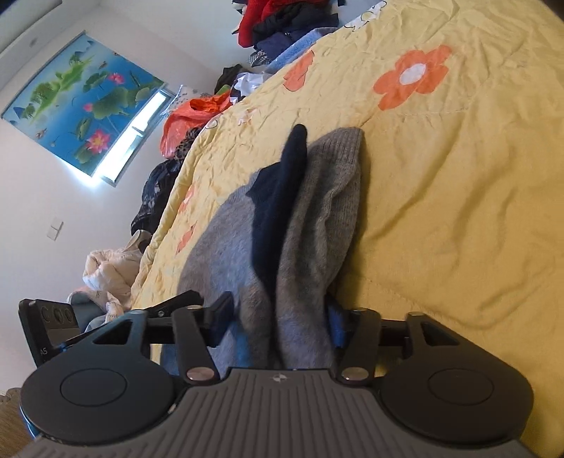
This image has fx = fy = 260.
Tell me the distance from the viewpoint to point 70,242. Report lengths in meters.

In this image, the depth of point 70,242 is roughly 1.642 m.

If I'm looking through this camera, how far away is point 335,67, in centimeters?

The camera sees point 335,67 at a depth of 34.2 cm.

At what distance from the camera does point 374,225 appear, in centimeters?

Looking through the camera, point 374,225 is about 15.4 cm away.

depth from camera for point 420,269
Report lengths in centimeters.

Seen from the camera, point 420,269 lies at a depth of 11.8 cm.

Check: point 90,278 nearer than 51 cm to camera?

No.

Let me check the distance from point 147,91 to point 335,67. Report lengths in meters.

The distance separating point 147,91 and point 335,67 is roughly 2.506 m.

